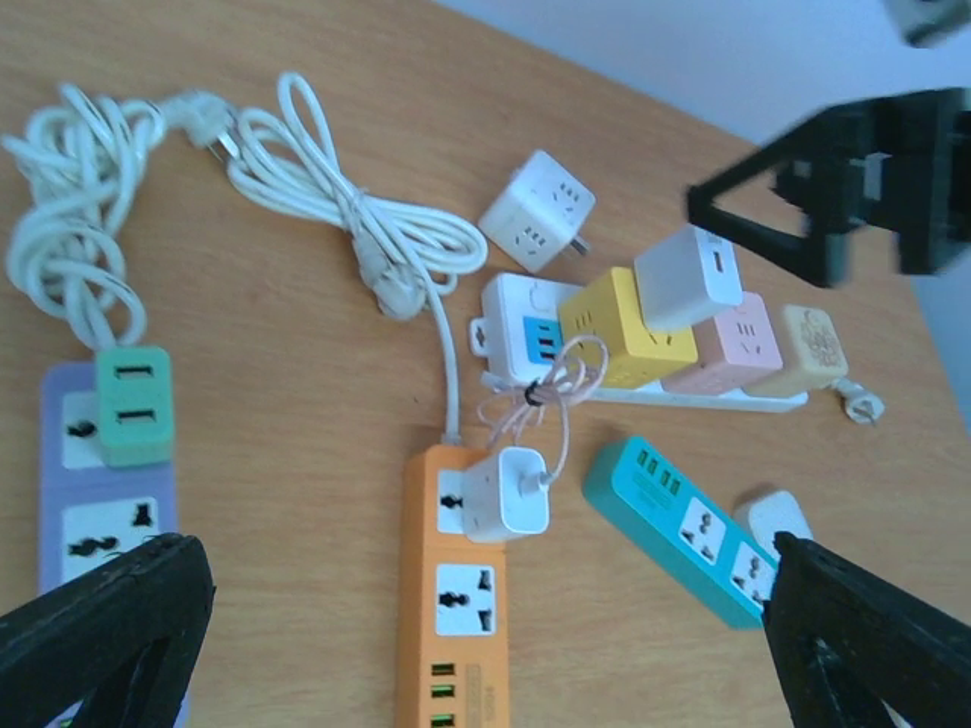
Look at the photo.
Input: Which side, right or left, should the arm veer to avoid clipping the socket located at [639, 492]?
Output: left
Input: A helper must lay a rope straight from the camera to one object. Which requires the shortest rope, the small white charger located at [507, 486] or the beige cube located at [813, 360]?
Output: the small white charger
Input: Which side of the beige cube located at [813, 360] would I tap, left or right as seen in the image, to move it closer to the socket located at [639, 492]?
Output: right
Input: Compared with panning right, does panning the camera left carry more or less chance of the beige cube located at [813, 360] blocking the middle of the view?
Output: less
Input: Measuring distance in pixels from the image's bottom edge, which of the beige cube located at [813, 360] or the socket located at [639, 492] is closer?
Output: the socket
